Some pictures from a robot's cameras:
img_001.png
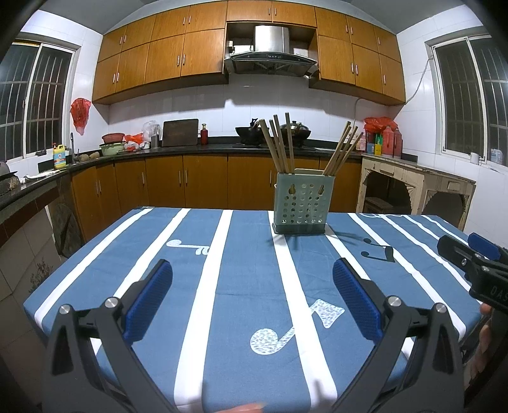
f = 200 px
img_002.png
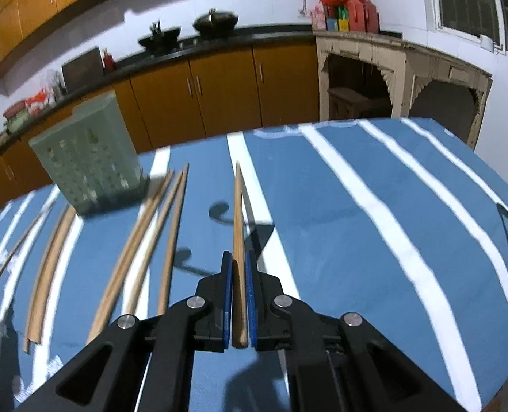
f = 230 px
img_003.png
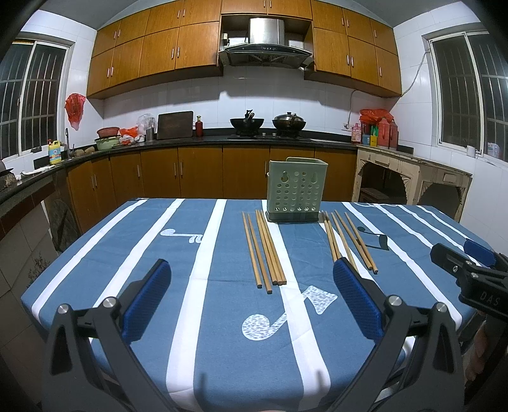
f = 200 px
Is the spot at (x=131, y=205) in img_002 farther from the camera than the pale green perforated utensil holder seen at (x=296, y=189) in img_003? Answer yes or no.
No.
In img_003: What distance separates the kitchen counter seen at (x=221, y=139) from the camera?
154 cm.
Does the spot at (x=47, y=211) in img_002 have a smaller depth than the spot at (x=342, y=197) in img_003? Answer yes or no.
Yes.
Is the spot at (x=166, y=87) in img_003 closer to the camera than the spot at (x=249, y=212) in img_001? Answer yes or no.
No.
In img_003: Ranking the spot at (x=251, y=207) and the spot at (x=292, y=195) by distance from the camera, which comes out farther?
The spot at (x=251, y=207).
